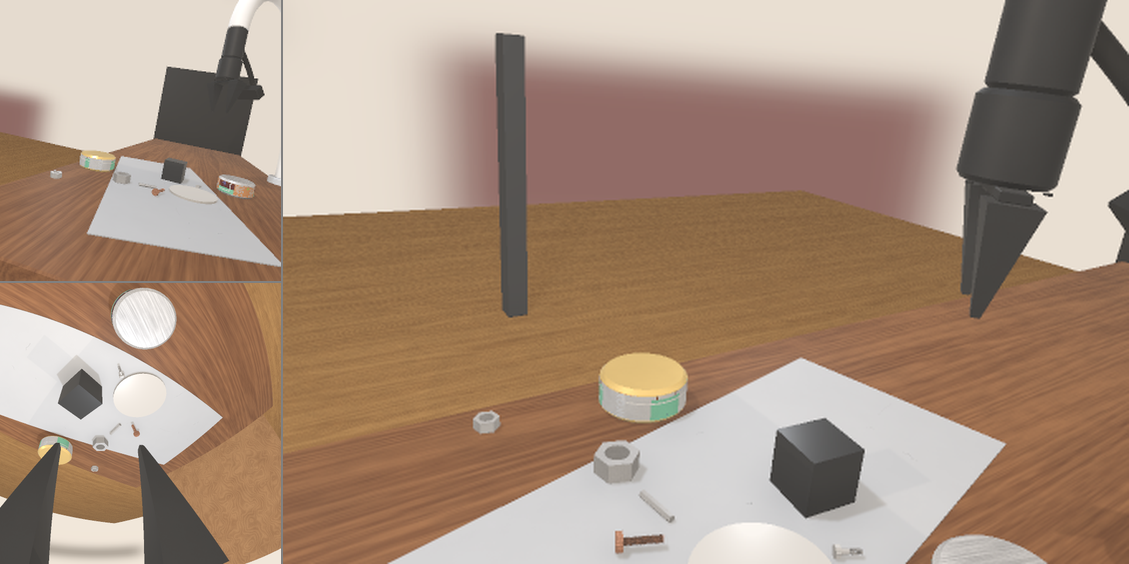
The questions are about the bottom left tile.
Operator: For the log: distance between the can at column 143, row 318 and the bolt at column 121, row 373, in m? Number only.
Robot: 0.103
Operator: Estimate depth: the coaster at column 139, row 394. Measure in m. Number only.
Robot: 0.300
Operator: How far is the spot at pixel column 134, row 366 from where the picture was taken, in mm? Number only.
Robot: 260
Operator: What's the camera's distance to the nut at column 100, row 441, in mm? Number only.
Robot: 362
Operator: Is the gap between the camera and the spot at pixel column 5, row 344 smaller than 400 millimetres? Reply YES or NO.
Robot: YES
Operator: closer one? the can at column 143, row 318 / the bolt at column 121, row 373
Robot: can
